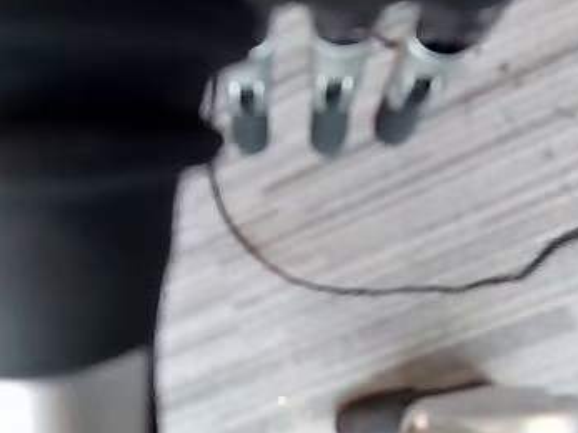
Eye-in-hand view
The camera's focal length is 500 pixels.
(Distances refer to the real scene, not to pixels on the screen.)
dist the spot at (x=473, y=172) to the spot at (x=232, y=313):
35 cm.
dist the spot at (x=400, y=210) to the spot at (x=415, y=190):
3 cm.
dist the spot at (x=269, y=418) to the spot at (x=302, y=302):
15 cm.
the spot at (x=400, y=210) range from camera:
64 cm.
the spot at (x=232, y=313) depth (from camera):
66 cm.
